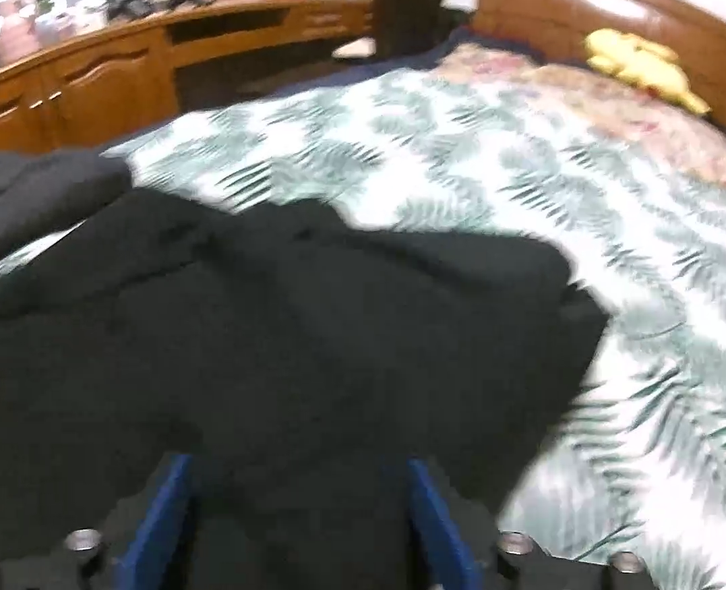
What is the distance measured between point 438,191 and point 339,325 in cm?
27.3

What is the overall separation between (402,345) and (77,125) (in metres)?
1.129

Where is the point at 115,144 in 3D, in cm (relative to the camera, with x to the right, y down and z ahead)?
(-37.7, -25.5, 54.6)

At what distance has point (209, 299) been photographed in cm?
16.5

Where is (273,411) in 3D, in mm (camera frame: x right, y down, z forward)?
(-29, 38, 128)

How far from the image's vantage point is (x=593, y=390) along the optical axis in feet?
0.723

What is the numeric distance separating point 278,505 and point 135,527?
4.8 centimetres

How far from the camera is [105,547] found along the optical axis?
0.186 feet

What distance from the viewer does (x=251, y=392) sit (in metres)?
0.133

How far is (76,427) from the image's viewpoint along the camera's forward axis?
0.356ft

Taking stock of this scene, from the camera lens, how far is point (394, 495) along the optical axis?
115mm

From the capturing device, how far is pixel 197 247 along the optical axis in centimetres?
18.7

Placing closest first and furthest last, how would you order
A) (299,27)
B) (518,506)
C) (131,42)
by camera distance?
(518,506) → (131,42) → (299,27)

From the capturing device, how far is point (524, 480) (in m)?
0.175

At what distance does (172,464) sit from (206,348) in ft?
0.192

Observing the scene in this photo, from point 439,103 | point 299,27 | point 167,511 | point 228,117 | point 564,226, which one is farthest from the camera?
point 299,27

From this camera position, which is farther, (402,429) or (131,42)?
(131,42)

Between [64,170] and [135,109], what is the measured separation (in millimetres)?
811

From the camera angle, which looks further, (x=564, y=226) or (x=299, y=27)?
(x=299, y=27)

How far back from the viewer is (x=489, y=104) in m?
0.706

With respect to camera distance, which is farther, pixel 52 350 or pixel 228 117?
pixel 228 117

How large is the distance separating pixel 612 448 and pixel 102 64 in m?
1.253

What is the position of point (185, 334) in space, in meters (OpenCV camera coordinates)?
(-0.068, 0.014, 0.150)
